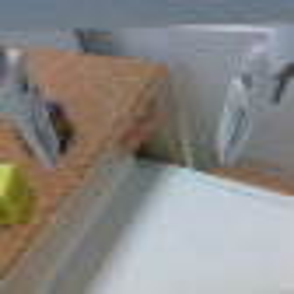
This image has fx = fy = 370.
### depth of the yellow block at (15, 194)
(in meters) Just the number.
0.290

